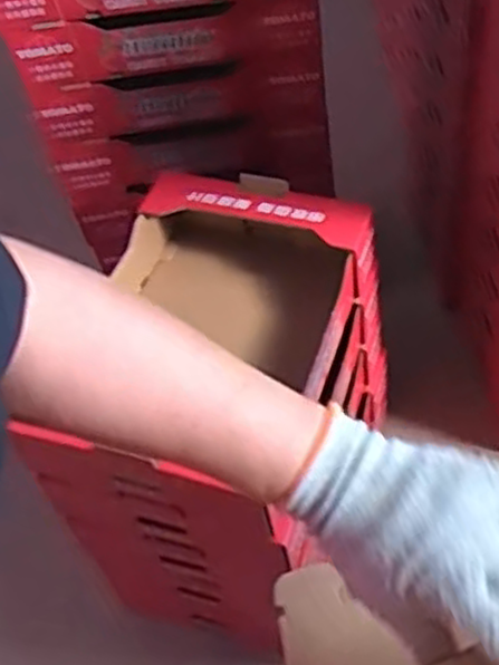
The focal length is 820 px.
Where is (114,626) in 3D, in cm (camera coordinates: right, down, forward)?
(-18.4, 40.6, 129.3)

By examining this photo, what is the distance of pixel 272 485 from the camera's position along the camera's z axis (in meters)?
0.403

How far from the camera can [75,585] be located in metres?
1.285

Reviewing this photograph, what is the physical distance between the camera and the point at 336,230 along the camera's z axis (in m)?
1.014

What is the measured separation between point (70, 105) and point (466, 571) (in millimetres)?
898

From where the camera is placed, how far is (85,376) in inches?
14.17

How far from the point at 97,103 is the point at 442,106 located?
59.5cm

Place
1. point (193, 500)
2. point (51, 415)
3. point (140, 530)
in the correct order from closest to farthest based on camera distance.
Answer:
point (51, 415), point (193, 500), point (140, 530)

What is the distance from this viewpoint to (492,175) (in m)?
1.152

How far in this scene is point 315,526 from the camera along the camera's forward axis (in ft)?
1.347

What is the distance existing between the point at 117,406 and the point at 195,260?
0.767 m

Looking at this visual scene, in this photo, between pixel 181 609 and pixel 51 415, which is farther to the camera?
pixel 181 609

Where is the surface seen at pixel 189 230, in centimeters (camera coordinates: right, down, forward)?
(-8.0, -13.8, 110.6)

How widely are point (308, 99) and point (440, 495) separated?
2.839 feet

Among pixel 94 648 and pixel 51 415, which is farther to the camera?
pixel 94 648

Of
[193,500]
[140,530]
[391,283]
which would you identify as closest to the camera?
[193,500]

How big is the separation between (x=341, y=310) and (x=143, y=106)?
40.0 cm

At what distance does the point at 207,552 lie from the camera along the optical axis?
3.351 ft

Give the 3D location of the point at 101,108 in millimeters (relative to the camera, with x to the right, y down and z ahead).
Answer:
(-203, -306, 1116)

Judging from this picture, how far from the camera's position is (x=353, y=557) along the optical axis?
0.394 m

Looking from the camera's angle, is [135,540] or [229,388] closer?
[229,388]

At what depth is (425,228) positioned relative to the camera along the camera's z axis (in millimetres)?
1470

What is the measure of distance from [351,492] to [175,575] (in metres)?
0.766
